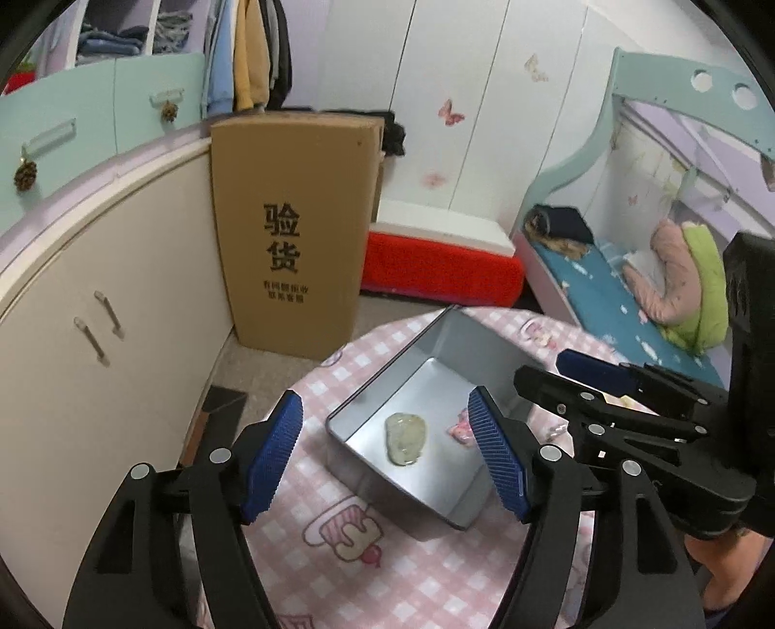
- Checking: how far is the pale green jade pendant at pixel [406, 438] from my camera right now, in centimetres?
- About 20.9 centimetres
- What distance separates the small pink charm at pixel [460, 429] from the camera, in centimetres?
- About 22.6 centimetres
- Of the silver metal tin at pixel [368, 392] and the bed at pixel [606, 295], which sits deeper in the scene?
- The bed
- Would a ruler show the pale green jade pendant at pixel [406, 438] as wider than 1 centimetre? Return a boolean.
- True
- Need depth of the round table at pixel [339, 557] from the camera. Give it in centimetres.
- About 14.6 centimetres
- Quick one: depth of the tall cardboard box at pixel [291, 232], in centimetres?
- About 77.9 centimetres
